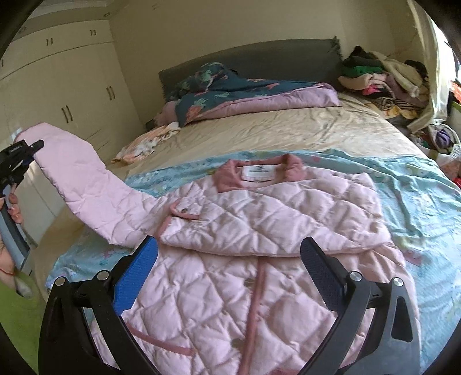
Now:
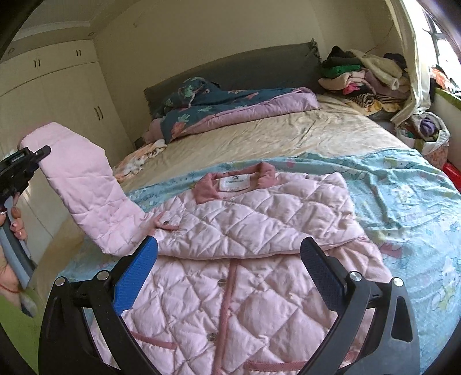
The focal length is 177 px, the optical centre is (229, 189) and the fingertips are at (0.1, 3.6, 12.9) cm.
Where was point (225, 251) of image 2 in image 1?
[254, 247]
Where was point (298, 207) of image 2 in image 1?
[331, 205]
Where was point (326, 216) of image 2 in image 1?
[358, 217]
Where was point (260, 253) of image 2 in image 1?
[294, 252]
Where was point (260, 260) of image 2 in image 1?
[291, 260]
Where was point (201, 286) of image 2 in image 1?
[225, 285]
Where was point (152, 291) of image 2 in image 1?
[166, 288]
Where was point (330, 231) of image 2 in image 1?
[363, 234]
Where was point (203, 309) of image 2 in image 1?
[228, 312]
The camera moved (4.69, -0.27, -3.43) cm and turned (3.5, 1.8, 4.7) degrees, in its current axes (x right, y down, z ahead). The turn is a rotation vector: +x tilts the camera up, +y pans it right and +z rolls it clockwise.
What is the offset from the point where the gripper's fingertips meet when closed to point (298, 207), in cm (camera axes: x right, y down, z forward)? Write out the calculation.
Same point in image 1: (331, 205)
Lens distortion: too large to triangulate
Depth by eye ≈ 32.8 cm
Right of the camera ≈ 13.7 cm
Down from the camera ≈ 3.5 cm
Offset = (right, down, depth) - fingertips = (13.7, 3.5, 32.8) - (0.1, 3.6, 12.9) = (13.6, -0.1, 19.9) cm
If I closed now, would that point be between the fingertips? no
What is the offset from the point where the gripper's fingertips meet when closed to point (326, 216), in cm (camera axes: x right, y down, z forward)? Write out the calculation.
Same point in image 1: (358, 217)
Lens distortion: too large to triangulate
Depth by eye ≈ 28.5 cm
Right of the camera ≈ 17.6 cm
Down from the camera ≈ 4.9 cm
Offset = (right, down, depth) - fingertips = (17.6, 4.9, 28.5) - (0.1, 3.6, 12.9) = (17.5, 1.3, 15.6) cm
If I closed now, would that point be between the fingertips? no
